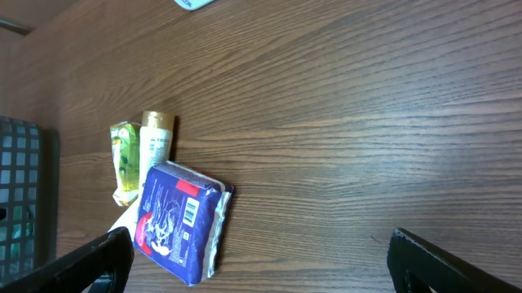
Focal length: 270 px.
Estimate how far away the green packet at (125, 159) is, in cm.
43.1
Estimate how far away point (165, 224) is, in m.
0.343
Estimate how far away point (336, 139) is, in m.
0.300
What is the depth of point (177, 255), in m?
0.333
